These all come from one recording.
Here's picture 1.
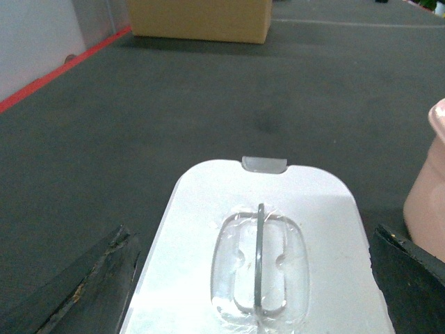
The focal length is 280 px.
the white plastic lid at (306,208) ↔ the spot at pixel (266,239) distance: 2.8 inches
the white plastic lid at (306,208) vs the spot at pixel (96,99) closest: The white plastic lid at (306,208)
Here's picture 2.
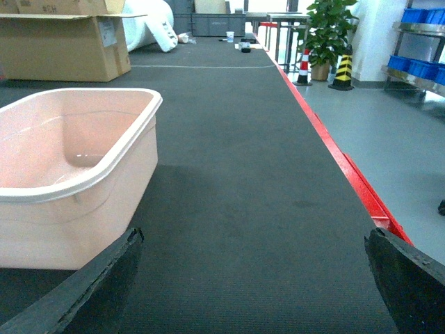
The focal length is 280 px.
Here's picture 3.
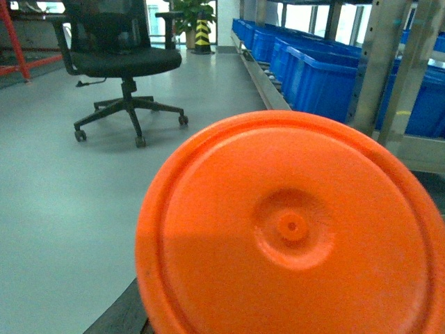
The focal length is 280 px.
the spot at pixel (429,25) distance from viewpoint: 21.6 inches
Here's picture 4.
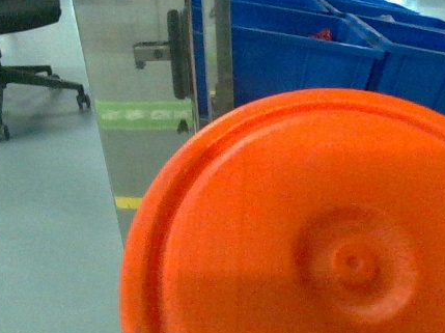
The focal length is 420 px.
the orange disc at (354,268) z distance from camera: 2.8 inches
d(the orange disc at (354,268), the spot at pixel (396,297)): 0.3 inches
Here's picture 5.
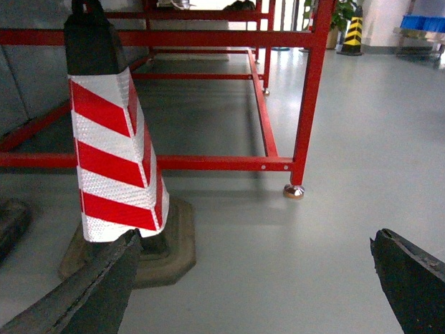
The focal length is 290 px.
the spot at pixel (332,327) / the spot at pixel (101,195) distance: 24.8 inches
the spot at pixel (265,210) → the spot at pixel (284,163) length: 7.2 inches
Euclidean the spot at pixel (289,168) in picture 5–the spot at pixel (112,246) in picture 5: 38.8 inches
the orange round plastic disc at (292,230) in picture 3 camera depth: 2.8 inches
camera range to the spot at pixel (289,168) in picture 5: 40.7 inches
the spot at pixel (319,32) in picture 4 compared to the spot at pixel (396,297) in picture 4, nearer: The spot at pixel (396,297) in picture 4
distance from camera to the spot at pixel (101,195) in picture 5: 27.6 inches
